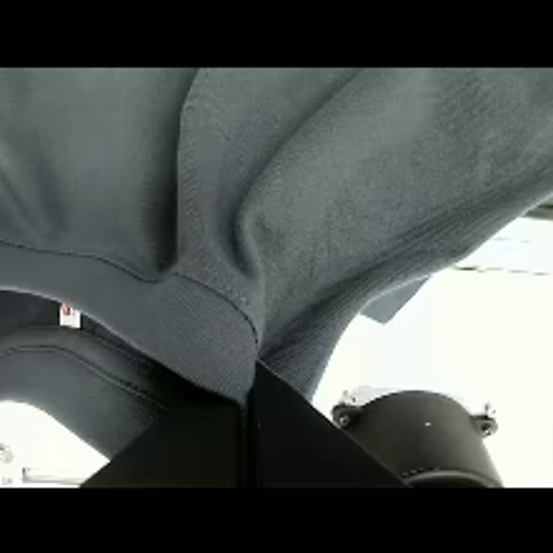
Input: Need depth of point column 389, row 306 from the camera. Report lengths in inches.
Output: Roughly 15.0 inches.
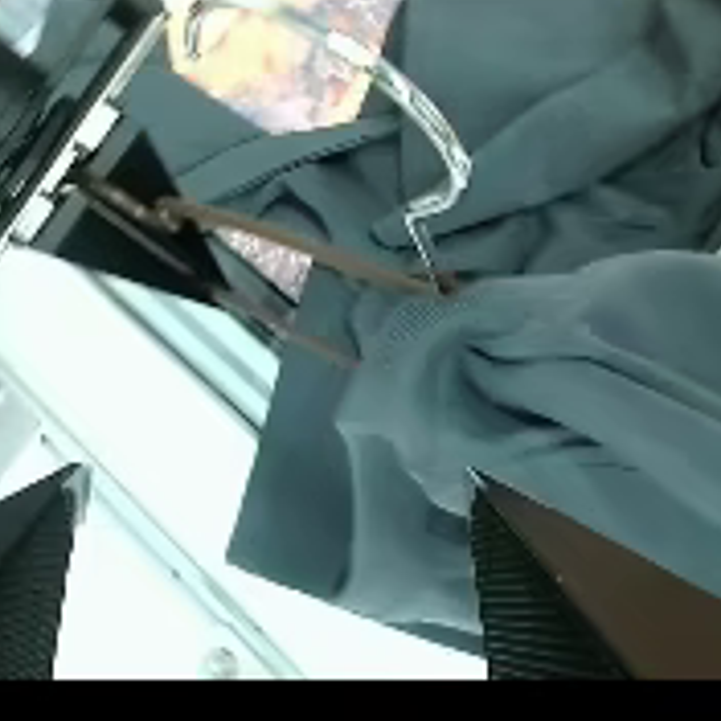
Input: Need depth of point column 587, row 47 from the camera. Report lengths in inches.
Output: Roughly 18.7 inches.
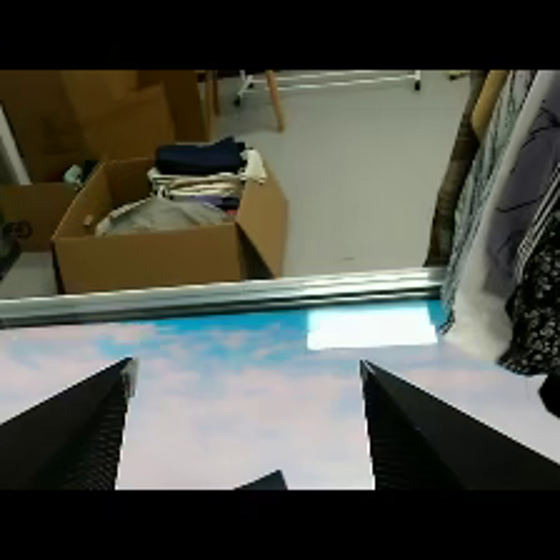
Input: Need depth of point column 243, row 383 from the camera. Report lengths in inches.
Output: Roughly 32.3 inches.
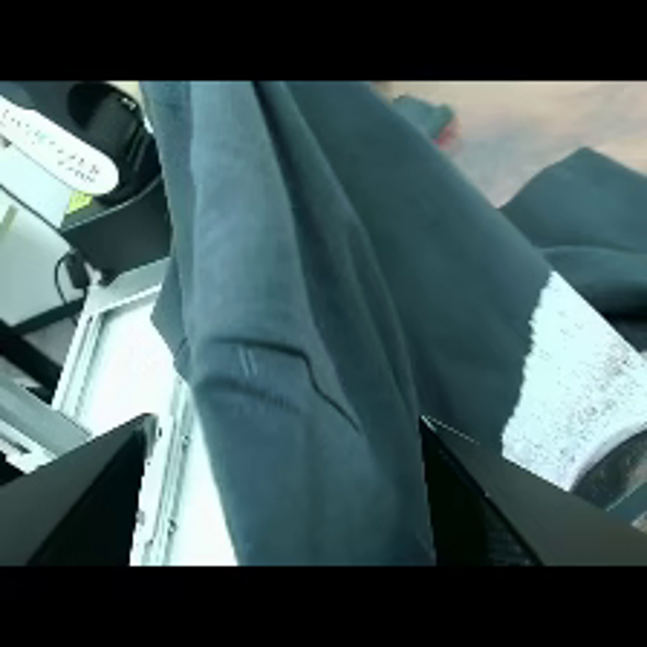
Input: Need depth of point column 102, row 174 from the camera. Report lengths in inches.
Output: Roughly 23.4 inches.
